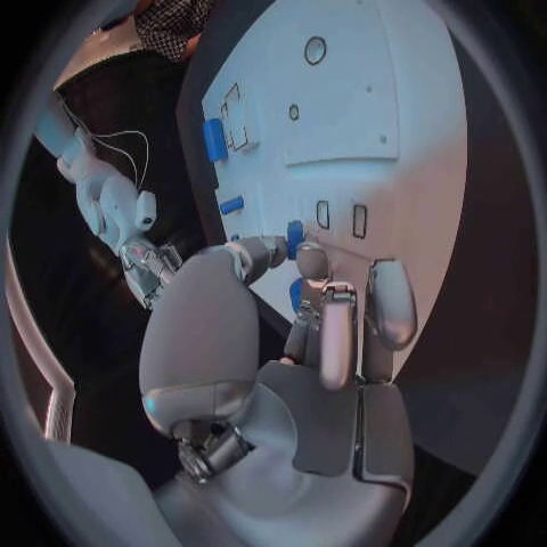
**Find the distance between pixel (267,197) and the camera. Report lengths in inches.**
approx. 7.6 inches

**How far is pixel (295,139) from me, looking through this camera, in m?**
approx. 0.125 metres

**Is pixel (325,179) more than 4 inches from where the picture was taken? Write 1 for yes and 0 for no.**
1

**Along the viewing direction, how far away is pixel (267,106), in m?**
approx. 0.130 metres

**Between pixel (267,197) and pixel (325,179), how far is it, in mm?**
approx. 87 millimetres

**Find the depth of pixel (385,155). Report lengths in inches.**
approx. 3.1 inches

